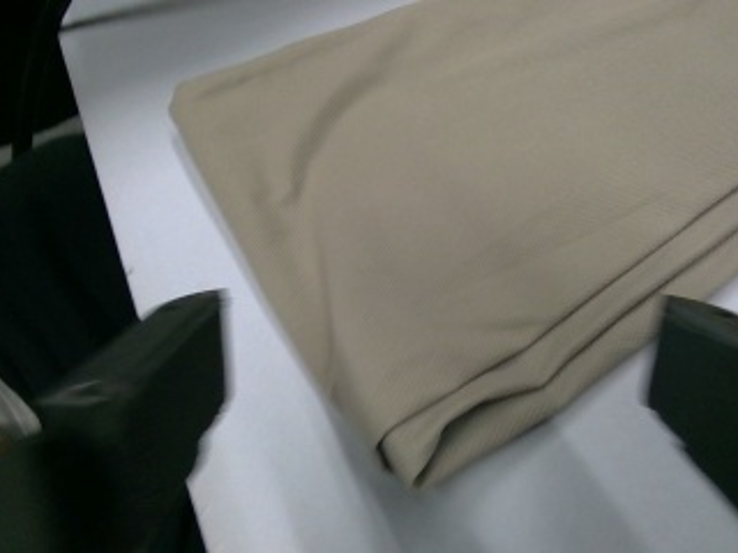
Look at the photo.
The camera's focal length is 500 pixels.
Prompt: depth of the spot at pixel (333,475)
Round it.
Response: 13cm

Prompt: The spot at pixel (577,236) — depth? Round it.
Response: 15cm

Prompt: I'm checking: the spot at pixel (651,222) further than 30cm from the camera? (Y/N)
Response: N

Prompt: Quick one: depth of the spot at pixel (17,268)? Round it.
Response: 27cm

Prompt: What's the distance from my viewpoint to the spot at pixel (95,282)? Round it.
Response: 27cm

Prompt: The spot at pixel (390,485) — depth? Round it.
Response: 13cm

